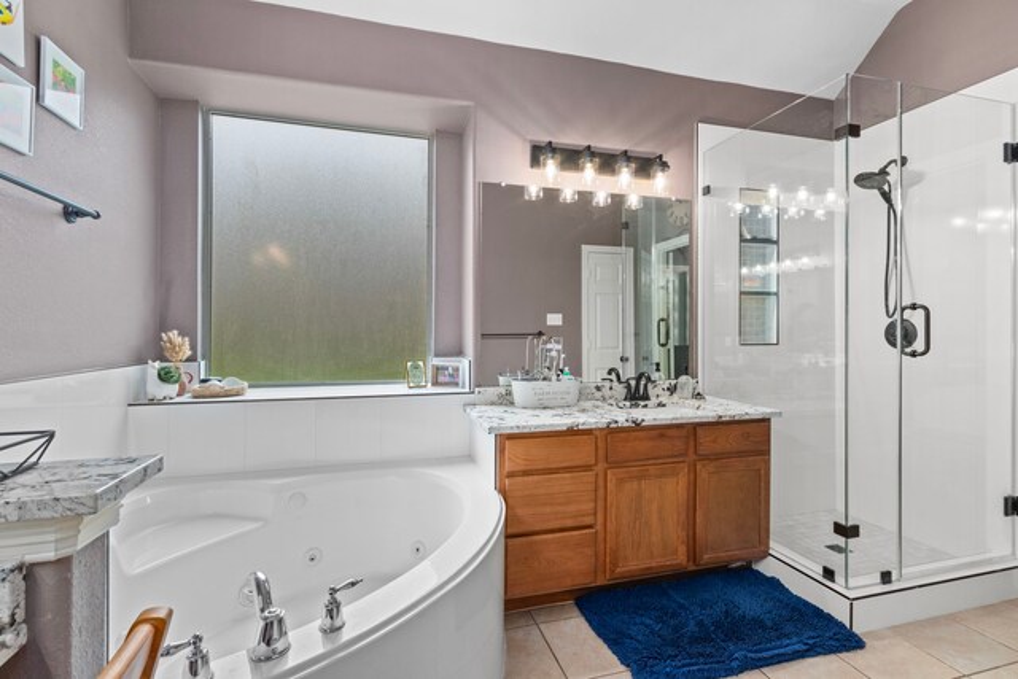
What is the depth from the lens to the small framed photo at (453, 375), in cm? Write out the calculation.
Opposite edges: (429, 373), (470, 373)
Physical span across the line of sight ≈ 22.6 cm
Apparent span = 470 - 429 = 41 px
Focal length ≈ 520 px
Depth = focal length · physical span / apparent span = 520 · 22.6 / 41 = 286.6 cm
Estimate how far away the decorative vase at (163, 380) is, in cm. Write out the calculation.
Opposite edges: (163, 362), (163, 400)
Physical span across the line of sight ≈ 17.1 cm
Apparent span = 400 - 362 = 38 px
Depth = focal length · physical span / apparent span = 520 · 17.1 / 38 = 234.0 cm
